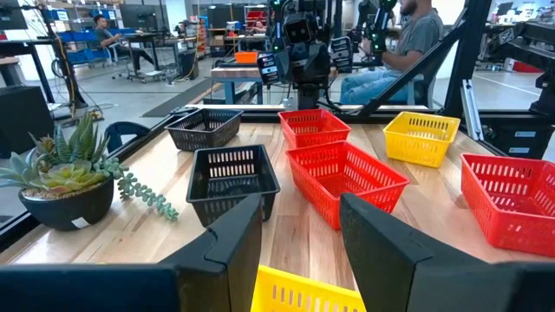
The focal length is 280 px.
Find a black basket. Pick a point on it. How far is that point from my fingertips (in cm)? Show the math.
Where the fingertips would meet: at (305, 207), depth ≈ 11.0 cm
Black basket: at (205, 124), depth ≈ 71.6 cm
Forward = object depth − fingertip depth = 71.6 − 11.0 = 60.6 cm
Right of the fingertips ≈ -20.0 cm
Down from the fingertips ≈ -10.7 cm
Distance = √(forward² + right² + down²) = √(60.6² + (-20.0)² + (-10.7)²) = 64.7 cm
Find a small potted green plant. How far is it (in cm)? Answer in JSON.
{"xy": [66, 173], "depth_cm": 33.7}
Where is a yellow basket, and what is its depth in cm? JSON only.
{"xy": [288, 293], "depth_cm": 22.6}
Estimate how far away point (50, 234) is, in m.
0.354
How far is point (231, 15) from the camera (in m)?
3.737
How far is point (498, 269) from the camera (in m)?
0.039
